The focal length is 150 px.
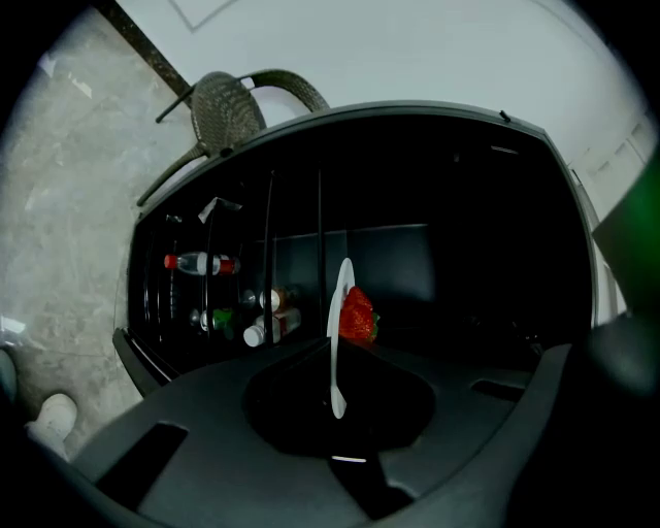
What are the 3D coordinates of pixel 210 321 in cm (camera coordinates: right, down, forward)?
(-20.2, 9.8, 21.5)

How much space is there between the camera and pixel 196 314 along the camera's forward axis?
361mm

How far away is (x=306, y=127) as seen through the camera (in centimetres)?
14.4

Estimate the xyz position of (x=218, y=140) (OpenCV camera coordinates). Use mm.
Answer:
(-293, -319, 288)

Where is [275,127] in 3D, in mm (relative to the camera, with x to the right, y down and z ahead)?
(-71, -175, 156)

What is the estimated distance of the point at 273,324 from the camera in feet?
1.03

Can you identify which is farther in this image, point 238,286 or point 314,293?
point 238,286

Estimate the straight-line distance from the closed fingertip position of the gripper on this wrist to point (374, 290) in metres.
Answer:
0.30

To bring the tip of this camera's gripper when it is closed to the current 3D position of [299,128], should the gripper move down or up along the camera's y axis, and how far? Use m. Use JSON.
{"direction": "up", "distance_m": 0.211}

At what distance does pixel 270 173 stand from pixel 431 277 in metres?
0.42

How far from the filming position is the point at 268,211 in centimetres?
18.1

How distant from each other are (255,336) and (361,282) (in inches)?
10.88

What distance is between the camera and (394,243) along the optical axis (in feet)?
1.27

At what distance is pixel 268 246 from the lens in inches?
7.07

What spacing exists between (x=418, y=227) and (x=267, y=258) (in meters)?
0.37

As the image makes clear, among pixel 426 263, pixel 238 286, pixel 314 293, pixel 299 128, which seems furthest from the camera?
pixel 238 286

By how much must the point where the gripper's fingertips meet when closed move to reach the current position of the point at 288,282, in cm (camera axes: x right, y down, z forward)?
(-13.5, 0.2, 34.1)

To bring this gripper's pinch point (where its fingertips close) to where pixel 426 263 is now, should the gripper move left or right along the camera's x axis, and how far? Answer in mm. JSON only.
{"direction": "right", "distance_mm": 237}

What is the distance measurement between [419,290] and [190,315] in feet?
2.12

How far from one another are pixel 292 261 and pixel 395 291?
11.80 inches

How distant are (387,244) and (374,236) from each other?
3.9 centimetres

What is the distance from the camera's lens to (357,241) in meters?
0.41

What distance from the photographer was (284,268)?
45.6 cm

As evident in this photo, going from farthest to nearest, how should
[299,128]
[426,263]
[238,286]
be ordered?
[238,286] → [426,263] → [299,128]

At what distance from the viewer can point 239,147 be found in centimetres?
16.9

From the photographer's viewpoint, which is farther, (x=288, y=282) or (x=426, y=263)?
(x=288, y=282)
